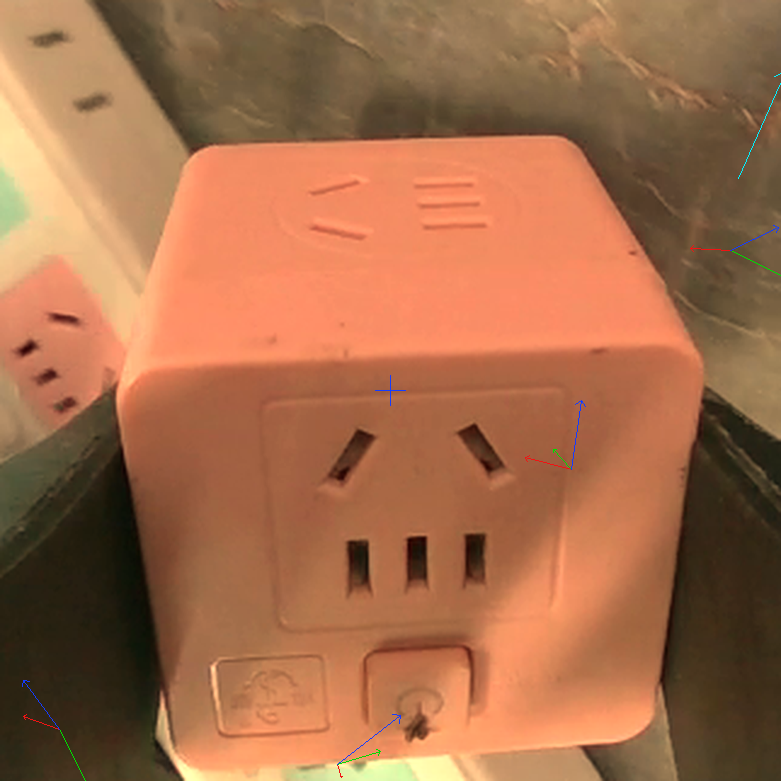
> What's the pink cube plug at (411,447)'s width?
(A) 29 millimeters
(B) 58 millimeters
(B) 58 millimeters
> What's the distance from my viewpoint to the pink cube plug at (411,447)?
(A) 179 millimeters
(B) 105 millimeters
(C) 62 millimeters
(B) 105 millimeters
